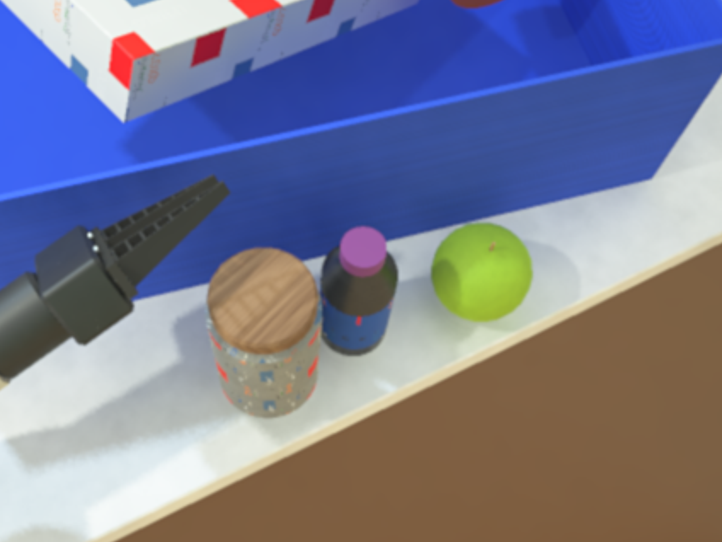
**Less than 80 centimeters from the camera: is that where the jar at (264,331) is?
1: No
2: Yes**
2

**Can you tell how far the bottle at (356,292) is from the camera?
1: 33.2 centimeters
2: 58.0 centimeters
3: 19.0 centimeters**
2

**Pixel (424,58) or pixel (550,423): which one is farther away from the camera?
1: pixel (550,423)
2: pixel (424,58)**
1

